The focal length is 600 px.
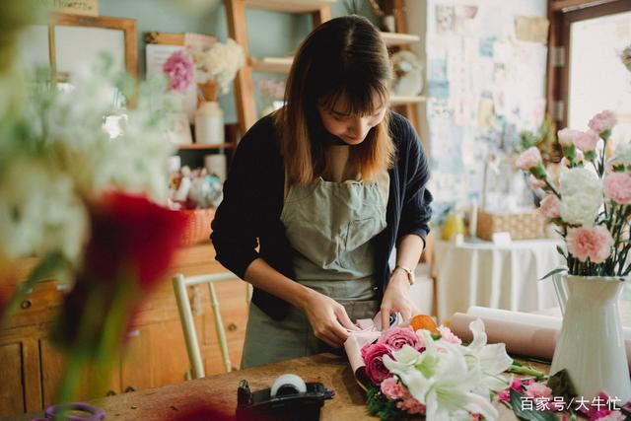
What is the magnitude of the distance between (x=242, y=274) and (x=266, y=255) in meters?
0.09

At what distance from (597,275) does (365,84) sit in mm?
594

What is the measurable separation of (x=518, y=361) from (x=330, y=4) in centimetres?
282

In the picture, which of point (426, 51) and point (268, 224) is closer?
point (268, 224)

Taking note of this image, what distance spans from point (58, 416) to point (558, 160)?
4122 millimetres

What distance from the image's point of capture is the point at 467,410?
0.97 meters

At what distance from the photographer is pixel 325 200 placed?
1558mm

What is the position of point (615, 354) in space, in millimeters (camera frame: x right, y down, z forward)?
(536, 257, 1070)

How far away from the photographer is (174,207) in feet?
0.80

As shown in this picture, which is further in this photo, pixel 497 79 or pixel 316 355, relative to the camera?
pixel 497 79

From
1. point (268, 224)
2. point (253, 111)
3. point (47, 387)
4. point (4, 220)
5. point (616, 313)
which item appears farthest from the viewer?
point (253, 111)

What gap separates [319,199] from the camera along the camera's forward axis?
1548 mm

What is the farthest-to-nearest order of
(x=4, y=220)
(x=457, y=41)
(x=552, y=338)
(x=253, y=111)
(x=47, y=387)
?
(x=457, y=41)
(x=253, y=111)
(x=47, y=387)
(x=552, y=338)
(x=4, y=220)

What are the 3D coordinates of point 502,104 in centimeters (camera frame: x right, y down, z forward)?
(131, -75, 421)

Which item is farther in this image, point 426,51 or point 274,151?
point 426,51

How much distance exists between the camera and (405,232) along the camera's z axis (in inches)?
68.1

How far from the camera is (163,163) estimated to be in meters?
0.27

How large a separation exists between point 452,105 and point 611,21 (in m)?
1.25

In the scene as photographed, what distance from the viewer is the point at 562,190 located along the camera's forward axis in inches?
39.9

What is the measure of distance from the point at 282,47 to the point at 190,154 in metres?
0.87

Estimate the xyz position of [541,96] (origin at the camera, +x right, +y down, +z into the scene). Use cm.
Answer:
(166, -84, 440)

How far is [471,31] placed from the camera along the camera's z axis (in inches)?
159

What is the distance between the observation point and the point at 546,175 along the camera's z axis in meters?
1.09
